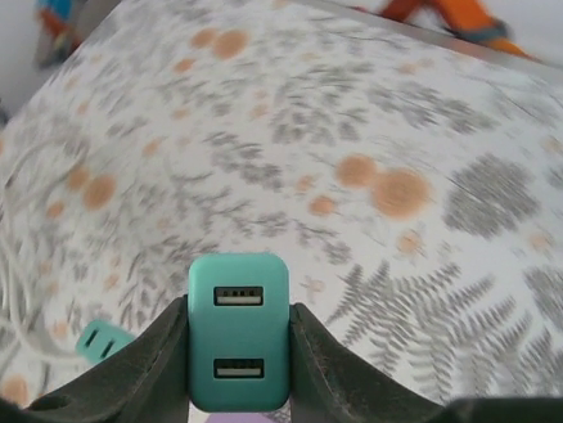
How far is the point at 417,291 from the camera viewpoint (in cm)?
33.5

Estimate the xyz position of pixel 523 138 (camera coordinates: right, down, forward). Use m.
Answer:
(0.166, -0.050, 0.363)

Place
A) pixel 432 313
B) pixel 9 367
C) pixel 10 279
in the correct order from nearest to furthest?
pixel 432 313
pixel 9 367
pixel 10 279

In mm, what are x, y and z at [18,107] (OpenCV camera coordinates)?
(-374, -148, 703)

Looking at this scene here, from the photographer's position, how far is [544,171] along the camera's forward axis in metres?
0.346

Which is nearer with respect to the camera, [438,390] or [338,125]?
[438,390]

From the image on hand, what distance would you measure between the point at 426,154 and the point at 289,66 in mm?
170

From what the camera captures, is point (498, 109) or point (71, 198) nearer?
point (498, 109)

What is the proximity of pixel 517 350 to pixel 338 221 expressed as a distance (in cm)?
14.7

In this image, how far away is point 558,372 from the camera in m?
0.284

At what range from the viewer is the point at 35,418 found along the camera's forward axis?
39 mm

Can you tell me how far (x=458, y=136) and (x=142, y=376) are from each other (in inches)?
13.57

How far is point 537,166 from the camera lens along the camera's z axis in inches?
13.76

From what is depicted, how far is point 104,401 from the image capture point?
72 mm

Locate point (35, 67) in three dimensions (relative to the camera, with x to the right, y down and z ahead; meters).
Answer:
(-0.345, -0.202, 0.697)

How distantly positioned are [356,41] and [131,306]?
306mm

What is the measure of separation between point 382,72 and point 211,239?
20.1 centimetres

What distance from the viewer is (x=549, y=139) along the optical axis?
357mm

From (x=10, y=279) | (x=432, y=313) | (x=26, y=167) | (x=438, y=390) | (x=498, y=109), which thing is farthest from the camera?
(x=26, y=167)

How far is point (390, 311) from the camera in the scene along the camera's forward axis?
13.16 inches

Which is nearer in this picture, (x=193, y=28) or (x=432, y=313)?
(x=432, y=313)

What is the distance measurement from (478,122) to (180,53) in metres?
0.329

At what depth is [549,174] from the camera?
34.4cm
